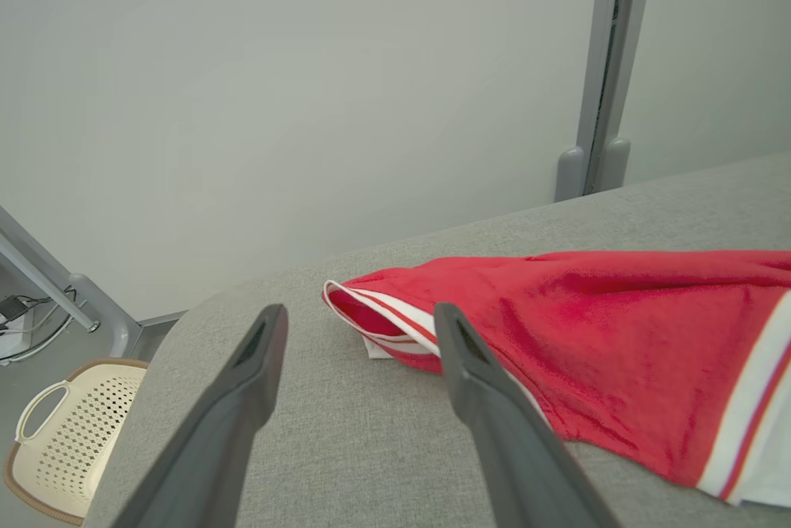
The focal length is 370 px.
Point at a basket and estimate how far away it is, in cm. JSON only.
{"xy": [57, 460], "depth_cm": 61.0}
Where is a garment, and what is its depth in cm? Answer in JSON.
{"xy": [673, 351], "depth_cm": 16.2}
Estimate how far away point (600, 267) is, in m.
0.171
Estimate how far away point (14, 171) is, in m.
0.548
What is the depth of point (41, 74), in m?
0.460
